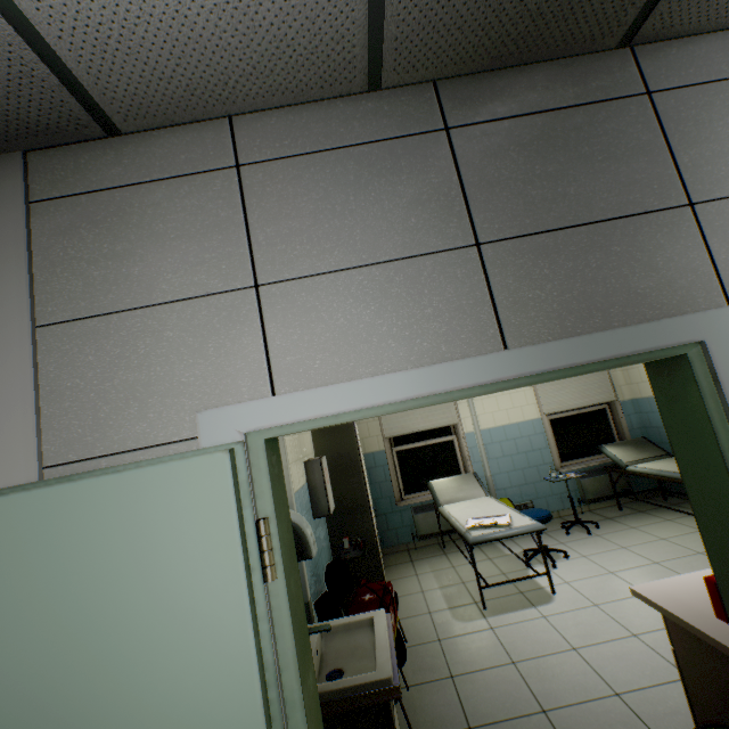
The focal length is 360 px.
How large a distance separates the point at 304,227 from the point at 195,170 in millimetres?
482

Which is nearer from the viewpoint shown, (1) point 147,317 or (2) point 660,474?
(1) point 147,317

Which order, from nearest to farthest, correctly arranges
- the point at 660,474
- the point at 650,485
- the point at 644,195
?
the point at 644,195 < the point at 660,474 < the point at 650,485

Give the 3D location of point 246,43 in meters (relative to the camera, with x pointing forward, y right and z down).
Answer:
(1.16, -0.38, -1.02)

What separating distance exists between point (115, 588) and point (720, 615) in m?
2.03

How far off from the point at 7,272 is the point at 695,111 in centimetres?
264

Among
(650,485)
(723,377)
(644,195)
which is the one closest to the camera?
(723,377)

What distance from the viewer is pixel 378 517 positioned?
5910 mm

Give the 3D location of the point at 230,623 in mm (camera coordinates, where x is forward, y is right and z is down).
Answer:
(1020, -374, 725)

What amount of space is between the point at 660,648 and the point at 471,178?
3.61 metres

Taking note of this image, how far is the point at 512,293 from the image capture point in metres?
1.30

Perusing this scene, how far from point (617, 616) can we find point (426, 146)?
13.2 ft

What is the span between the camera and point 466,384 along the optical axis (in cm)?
121

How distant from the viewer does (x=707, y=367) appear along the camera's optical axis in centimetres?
124

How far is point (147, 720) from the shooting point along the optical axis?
0.96 m

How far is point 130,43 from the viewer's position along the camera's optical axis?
1.10m

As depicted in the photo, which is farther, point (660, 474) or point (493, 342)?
point (660, 474)

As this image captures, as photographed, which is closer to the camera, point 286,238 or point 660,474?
point 286,238

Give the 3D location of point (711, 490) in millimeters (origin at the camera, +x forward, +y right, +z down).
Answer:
(1259, 1198, 435)

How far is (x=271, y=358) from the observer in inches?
49.6

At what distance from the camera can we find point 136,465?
1.13m

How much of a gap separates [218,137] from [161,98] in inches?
8.0

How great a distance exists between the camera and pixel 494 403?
20.4 feet
